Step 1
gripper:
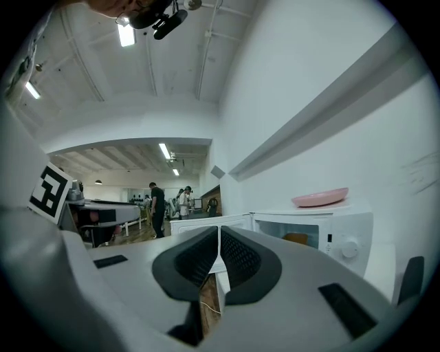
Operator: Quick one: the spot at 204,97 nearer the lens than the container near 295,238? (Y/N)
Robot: N.
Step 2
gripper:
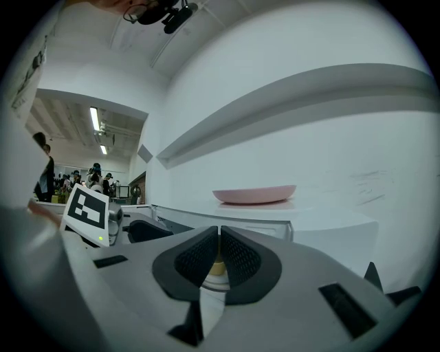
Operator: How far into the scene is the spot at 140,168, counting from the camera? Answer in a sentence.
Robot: The z-distance from the camera to the spot at 140,168 is 2.29 m.
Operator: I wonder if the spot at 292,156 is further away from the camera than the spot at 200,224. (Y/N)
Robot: Y.
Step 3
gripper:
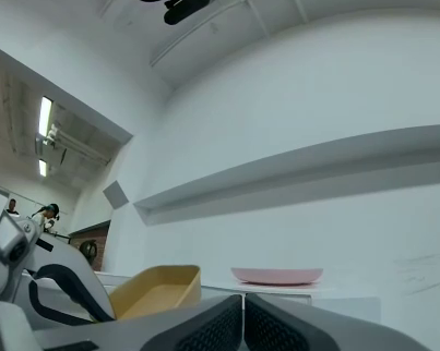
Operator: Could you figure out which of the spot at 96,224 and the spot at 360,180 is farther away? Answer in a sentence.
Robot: Seen from the camera, of the spot at 96,224 and the spot at 360,180 the further one is the spot at 96,224.
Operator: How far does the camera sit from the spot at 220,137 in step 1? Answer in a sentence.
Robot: The spot at 220,137 in step 1 has a depth from the camera of 1.81 m.
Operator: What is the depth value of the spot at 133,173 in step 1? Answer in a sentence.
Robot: The distance from the camera to the spot at 133,173 in step 1 is 4.84 m.
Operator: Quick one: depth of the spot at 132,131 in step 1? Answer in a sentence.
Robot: The spot at 132,131 in step 1 appears at a camera distance of 1.49 m.
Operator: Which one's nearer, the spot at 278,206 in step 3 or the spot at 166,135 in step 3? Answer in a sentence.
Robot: Checking the spot at 278,206 in step 3 against the spot at 166,135 in step 3, the one with less depth is the spot at 278,206 in step 3.
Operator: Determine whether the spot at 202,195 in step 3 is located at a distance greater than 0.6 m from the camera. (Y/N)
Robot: Y.
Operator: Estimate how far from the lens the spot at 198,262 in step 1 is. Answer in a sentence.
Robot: The camera sees the spot at 198,262 in step 1 at a depth of 0.07 m.
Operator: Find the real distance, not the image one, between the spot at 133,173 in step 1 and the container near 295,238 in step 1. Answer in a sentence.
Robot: The Euclidean distance from the spot at 133,173 in step 1 to the container near 295,238 in step 1 measures 6.86 m.
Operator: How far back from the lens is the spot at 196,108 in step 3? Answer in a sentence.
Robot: The spot at 196,108 in step 3 has a depth from the camera of 1.42 m.
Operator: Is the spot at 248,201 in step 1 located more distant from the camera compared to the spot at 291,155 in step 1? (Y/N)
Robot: Y.
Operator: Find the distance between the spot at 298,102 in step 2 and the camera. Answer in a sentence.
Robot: The distance from the camera to the spot at 298,102 in step 2 is 0.41 m.
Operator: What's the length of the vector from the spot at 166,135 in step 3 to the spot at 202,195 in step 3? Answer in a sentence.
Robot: From the spot at 166,135 in step 3 to the spot at 202,195 in step 3 it is 0.78 m.
